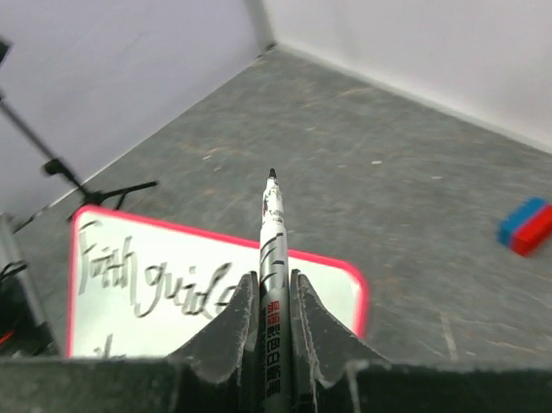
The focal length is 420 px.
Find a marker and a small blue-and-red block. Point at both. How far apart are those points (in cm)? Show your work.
Marker: pixel (277, 292), depth ≈ 12.4 cm
Small blue-and-red block: pixel (530, 224), depth ≈ 49.6 cm
Gap across the image ≈ 29.6 cm
Depth gap = 49.6 - 12.4 = 37.2 cm
Straight-line distance = √(gap across the image² + depth gap²) = √(29.6² + 37.2²) = 47.5 cm
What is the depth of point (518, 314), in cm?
46.8
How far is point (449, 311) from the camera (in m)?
0.493
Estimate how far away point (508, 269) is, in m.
0.503
